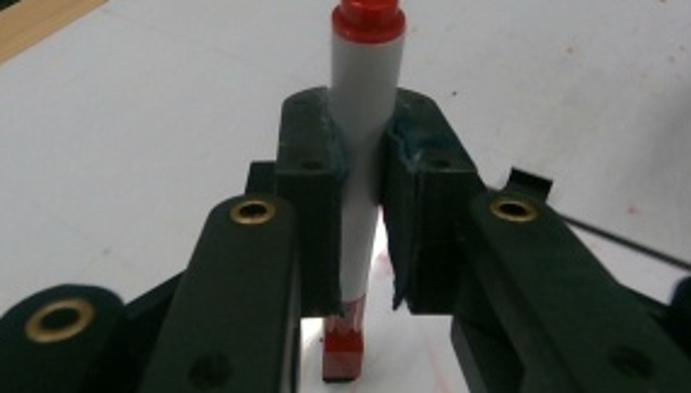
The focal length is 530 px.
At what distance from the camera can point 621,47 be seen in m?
0.263

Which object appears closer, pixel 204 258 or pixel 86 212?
pixel 204 258

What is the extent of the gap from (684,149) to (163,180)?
8.49 inches

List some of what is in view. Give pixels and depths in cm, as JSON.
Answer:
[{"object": "red-capped dry-erase marker", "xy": [360, 105], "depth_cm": 9.3}]

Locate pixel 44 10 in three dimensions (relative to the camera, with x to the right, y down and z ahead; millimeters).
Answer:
(-211, -130, 354)

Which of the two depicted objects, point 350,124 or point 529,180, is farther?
point 529,180

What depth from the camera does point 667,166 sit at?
21.2 cm

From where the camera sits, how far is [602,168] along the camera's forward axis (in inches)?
8.37

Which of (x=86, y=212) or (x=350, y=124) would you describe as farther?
(x=86, y=212)

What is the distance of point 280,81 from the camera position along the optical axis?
0.852 feet

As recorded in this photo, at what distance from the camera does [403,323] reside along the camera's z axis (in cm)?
17.0

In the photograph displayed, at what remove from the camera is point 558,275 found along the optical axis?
6.6cm

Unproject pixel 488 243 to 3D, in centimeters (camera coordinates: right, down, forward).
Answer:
(1.9, 0.6, 7.2)

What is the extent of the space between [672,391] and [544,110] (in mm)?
203

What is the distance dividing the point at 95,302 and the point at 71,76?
0.250 meters

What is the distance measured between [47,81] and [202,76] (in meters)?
0.085

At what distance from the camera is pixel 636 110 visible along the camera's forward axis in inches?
9.19

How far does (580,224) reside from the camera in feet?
0.639
